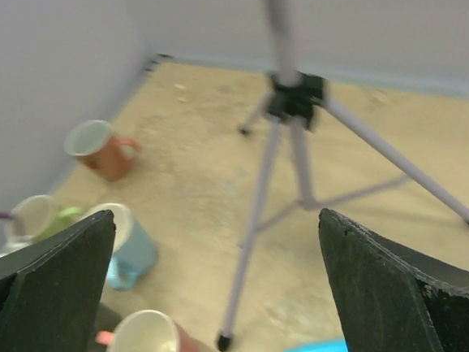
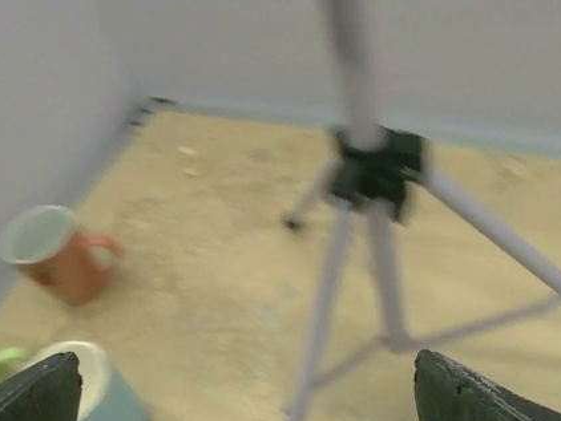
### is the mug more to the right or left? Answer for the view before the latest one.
Left.

